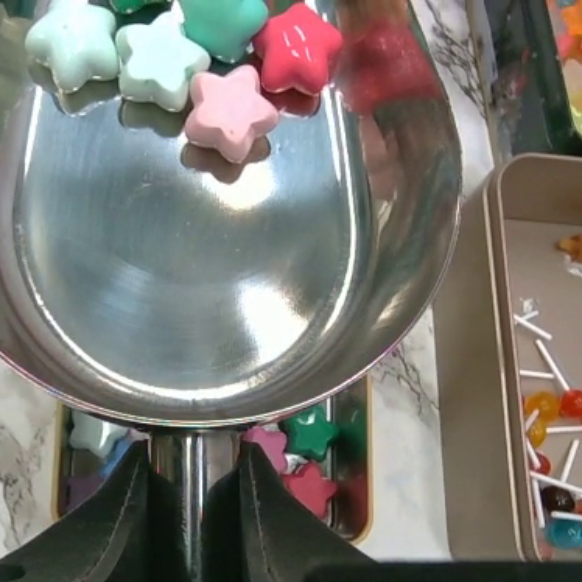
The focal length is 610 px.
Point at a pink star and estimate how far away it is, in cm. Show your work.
Pixel: (229, 117)
Opposite edges: (231, 72), (231, 161)
Apparent size = 161 - 72 = 89 px
Actual size ≈ 2.2 cm
Depth = focal length * actual size / apparent size = 610 * 2.2 / 89 = 15.1 cm
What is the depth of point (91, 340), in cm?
14.5
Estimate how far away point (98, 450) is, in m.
0.25
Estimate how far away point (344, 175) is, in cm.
16.0
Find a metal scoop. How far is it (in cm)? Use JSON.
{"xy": [187, 294], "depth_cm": 15.0}
